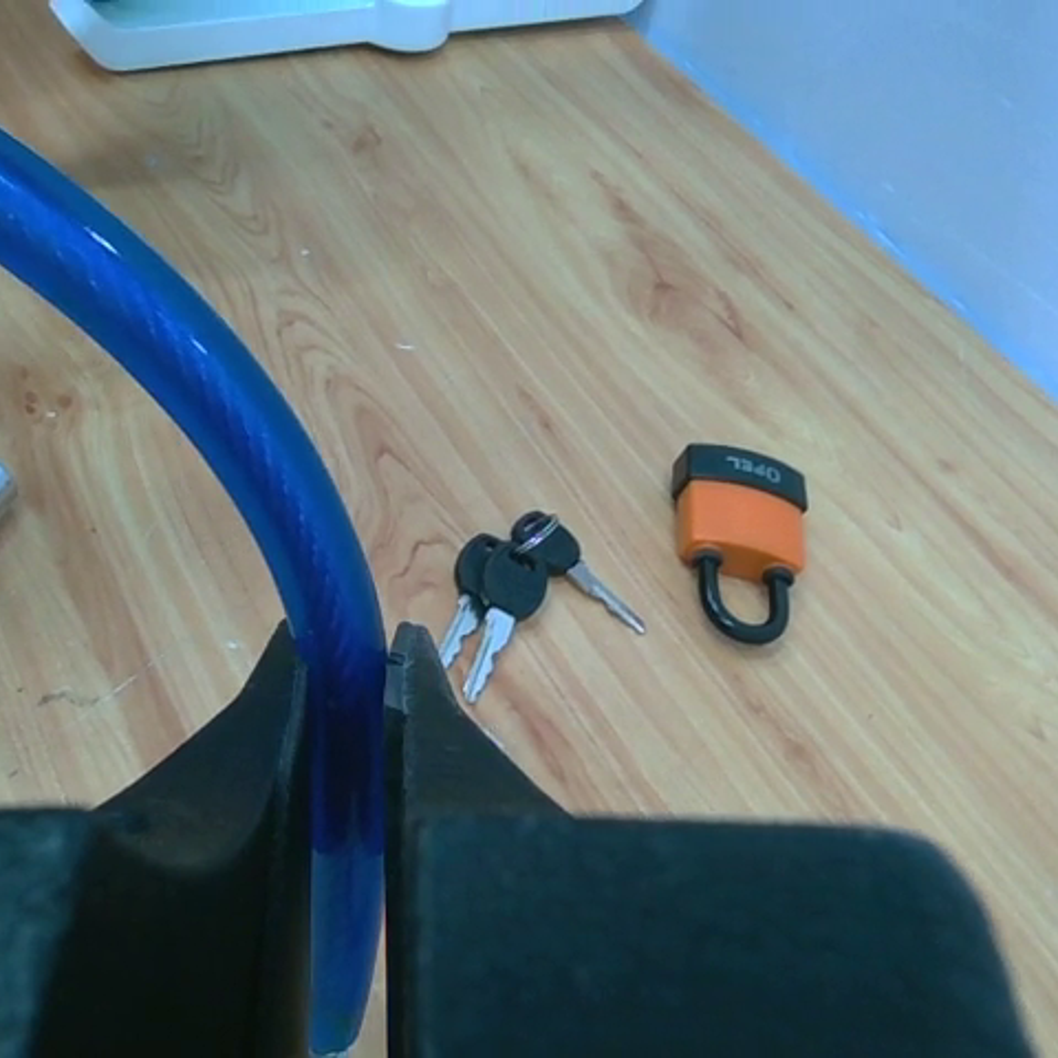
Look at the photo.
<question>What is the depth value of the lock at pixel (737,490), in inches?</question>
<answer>Estimated at 13.0 in.</answer>
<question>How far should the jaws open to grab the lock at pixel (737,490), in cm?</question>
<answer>Roughly 4.4 cm.</answer>
